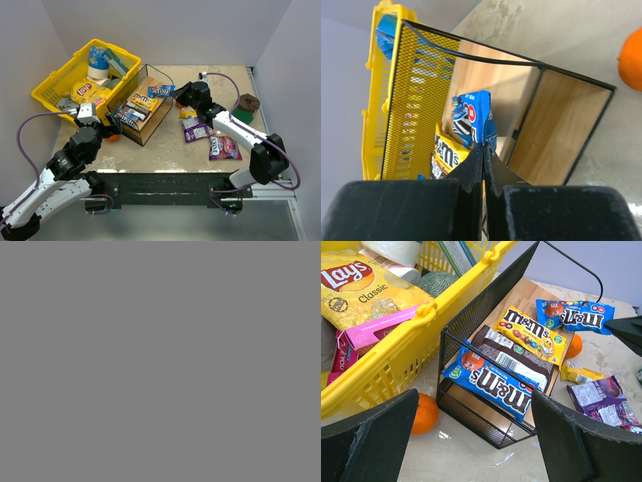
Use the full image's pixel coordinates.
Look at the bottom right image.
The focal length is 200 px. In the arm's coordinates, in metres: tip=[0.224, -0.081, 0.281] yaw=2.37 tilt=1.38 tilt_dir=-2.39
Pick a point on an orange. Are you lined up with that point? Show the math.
Orange: at (423, 414)
Where the gripper would land, going straight down: (444, 445)
Gap right in the picture ≈ -0.043 m
Gap up in the picture ≈ 0.041 m
Picture right, in the arm's axes = (cos(yaw), sin(yaw)) = (cos(2.37), sin(2.37)) = (-0.717, 0.697)
Picture up, in the arm's axes = (-sin(yaw), cos(yaw)) = (-0.697, -0.717)
Move = gap right × picture right + gap up × picture up = -0.043 × (-0.717, 0.697) + 0.041 × (-0.697, -0.717) = (0.002, -0.059) m
Goal = tip + move = (0.224, -0.081) + (0.002, -0.059) = (0.226, -0.140) m
Distance to move = √(0.002² + (-0.059)²) = 0.059 m
Lined up (within 0.02 m)? 0.059 ≥ 0.02, so no
